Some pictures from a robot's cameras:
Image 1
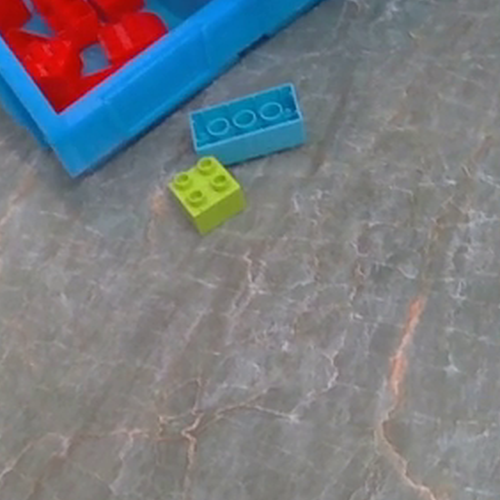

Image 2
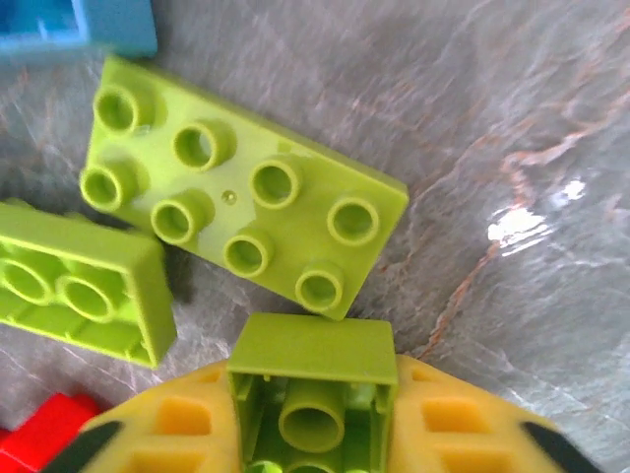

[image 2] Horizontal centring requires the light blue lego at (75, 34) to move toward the right.
